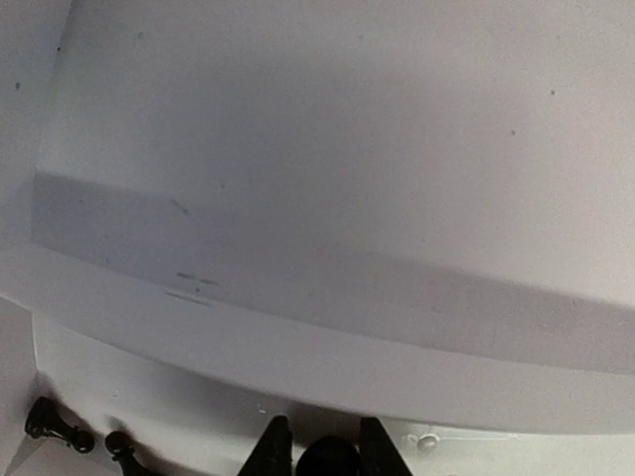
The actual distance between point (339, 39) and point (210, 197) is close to 48 mm.
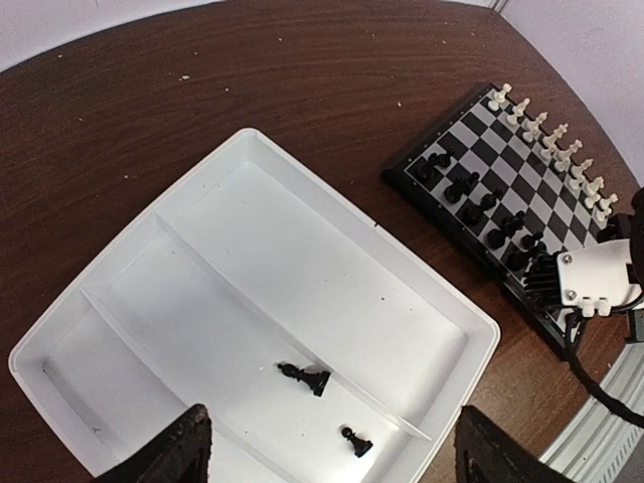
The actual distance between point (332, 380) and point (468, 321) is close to 121 mm.
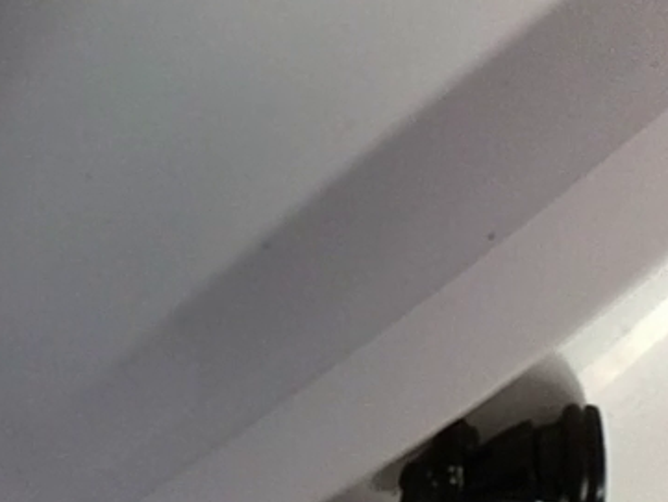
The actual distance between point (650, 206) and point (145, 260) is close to 68 mm.
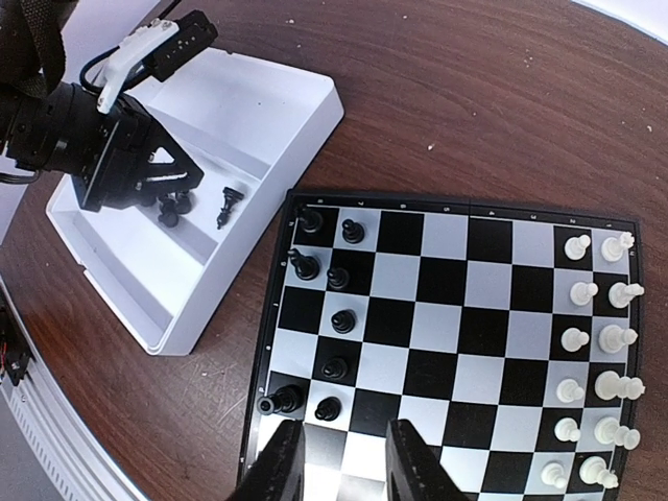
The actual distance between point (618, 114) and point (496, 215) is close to 182 mm.
